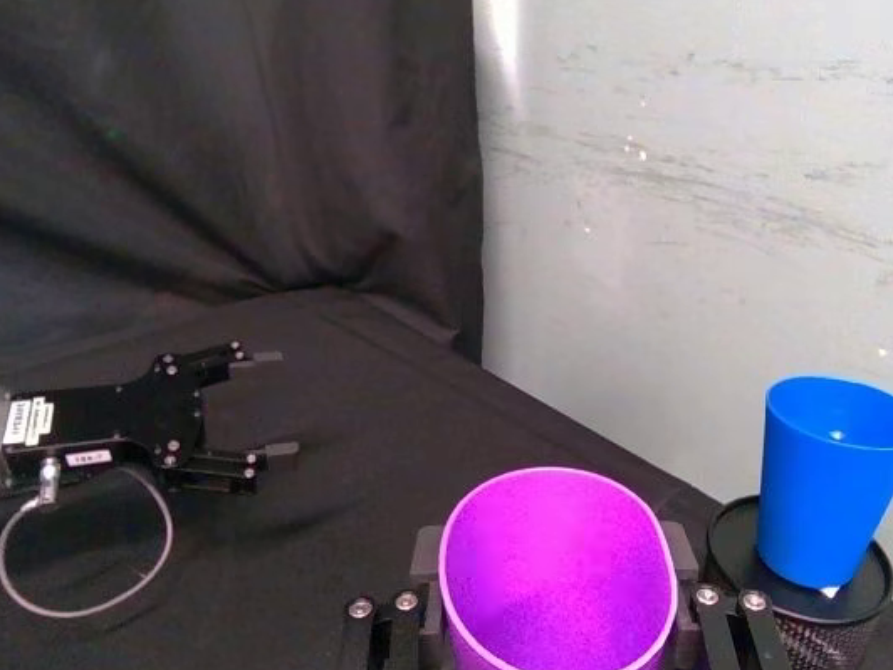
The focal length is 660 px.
Estimate how far from the lens the blue cup at <818, 521> is. Tell me briefly. Answer: Roughly 28.0 centimeters from the viewpoint.
I'm curious how long the blue cup at <818, 521> is. Tell me briefly. Answer: Maybe 9.5 centimeters.
How far is the purple cup at <558, 575> from me, looking through this camera? Tell me briefly. Answer: 16.9 centimeters, roughly.
